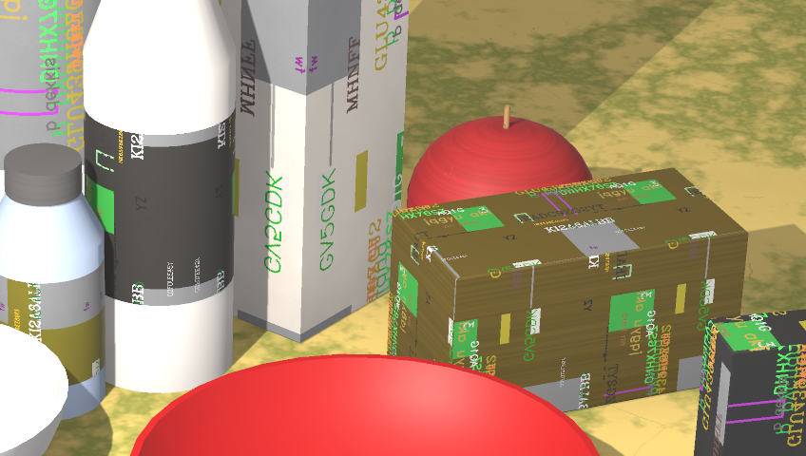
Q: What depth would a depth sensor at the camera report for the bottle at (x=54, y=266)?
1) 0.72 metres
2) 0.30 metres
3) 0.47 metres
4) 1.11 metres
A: 4) 1.11 metres
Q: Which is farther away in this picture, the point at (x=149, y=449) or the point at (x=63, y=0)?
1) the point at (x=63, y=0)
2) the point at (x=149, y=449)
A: 1) the point at (x=63, y=0)
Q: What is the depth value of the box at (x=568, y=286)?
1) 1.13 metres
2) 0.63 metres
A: 1) 1.13 metres
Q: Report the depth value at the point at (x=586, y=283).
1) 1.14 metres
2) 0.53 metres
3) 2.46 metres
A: 1) 1.14 metres
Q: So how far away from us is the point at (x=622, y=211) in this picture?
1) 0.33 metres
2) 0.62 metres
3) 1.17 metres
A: 3) 1.17 metres
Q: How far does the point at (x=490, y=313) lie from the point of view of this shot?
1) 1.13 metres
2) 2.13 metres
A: 1) 1.13 metres
